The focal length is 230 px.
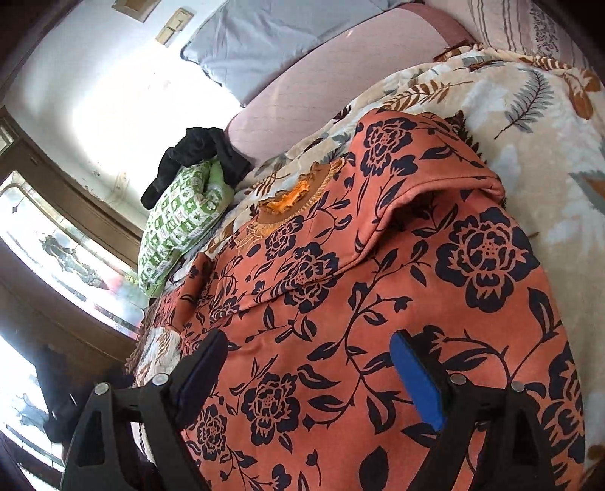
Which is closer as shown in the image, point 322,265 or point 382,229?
point 382,229

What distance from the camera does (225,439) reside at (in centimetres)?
18.2

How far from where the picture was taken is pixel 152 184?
641mm

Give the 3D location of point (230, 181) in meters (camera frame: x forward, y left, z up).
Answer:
(0.616, 0.220, 0.245)

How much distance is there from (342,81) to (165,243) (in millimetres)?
656

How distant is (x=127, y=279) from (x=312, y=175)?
1.225 meters

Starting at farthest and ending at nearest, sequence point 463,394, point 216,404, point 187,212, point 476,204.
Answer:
point 187,212, point 216,404, point 476,204, point 463,394

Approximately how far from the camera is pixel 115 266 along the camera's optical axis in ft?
3.192

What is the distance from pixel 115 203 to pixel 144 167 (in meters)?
0.371

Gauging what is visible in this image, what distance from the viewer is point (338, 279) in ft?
0.703

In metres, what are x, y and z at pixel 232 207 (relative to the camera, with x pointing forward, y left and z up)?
(0.644, 0.217, 0.172)

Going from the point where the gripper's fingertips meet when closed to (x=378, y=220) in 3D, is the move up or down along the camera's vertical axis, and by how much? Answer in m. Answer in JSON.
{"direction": "up", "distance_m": 0.073}

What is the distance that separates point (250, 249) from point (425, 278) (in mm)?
283

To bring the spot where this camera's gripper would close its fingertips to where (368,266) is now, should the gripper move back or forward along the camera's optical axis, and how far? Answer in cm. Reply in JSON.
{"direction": "forward", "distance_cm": 7.1}

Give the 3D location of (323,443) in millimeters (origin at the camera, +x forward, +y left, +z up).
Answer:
(127, -12, -123)

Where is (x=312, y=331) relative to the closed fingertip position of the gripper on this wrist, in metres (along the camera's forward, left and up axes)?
(0.068, -0.004, -0.020)

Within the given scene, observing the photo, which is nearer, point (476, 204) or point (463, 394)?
point (463, 394)

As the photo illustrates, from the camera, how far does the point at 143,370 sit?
1.659ft

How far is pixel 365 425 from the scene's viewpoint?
0.118 m

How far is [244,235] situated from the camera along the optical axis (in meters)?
0.444

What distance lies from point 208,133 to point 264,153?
227mm

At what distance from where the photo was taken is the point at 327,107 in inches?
17.69

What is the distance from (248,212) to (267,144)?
0.208 meters

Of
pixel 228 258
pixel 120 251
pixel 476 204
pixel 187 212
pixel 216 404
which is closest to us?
pixel 476 204

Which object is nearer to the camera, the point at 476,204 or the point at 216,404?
the point at 476,204

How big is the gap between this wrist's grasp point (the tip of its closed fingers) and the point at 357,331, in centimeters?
5.6

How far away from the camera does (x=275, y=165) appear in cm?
55.5
